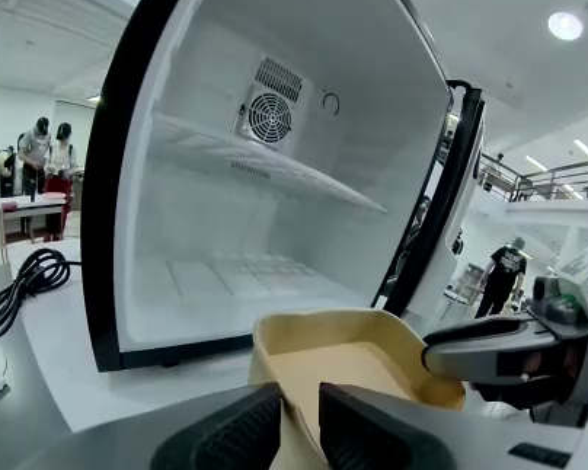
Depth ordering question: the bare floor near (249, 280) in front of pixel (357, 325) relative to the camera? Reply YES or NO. NO
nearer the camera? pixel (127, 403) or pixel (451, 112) pixel (127, 403)
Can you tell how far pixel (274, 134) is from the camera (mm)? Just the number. 375
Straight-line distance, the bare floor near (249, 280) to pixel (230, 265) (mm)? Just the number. 52
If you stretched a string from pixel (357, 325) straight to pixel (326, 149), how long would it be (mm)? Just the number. 386
